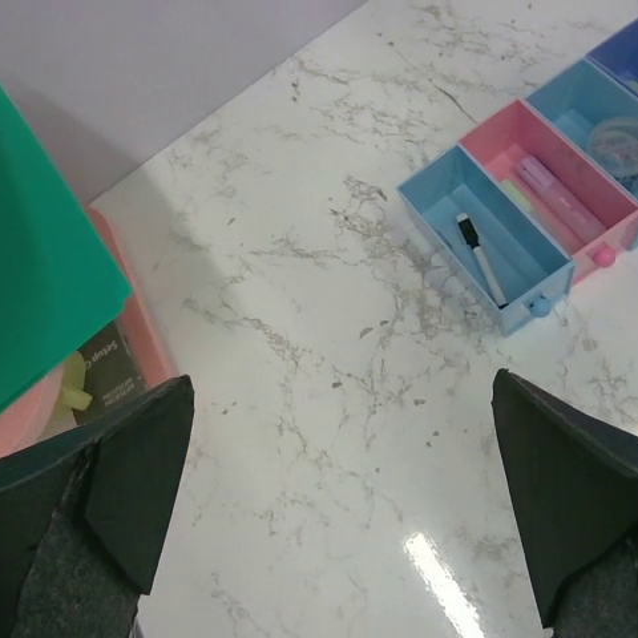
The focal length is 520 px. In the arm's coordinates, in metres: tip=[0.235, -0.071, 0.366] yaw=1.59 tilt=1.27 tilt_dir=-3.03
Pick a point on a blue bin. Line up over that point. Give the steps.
Blue bin: pixel (532, 266)
Spot straight below the gripper: (455, 481)
Gap right in the image: about 0.091 m
Gap up in the image: about 0.199 m
Image right, in the arm's axes = (cos(yaw), sin(yaw)) = (cos(1.59), sin(1.59)) = (-0.019, 1.000)
Image up, in the arm's axes = (-sin(yaw), cos(yaw)) = (-1.000, -0.019)
Move = gap right * image right + gap up * image up = 0.091 * (-0.019, 1.000) + 0.199 * (-1.000, -0.019) = (-0.201, 0.087) m
Goal = tip + move = (0.235, -0.071) + (-0.201, 0.087) = (0.034, 0.016) m
Length of the move = sqrt((-0.201)^2 + 0.087^2) = 0.219 m
Lined up before the move (within 0.02 m)? 0.219 >= 0.02, so no
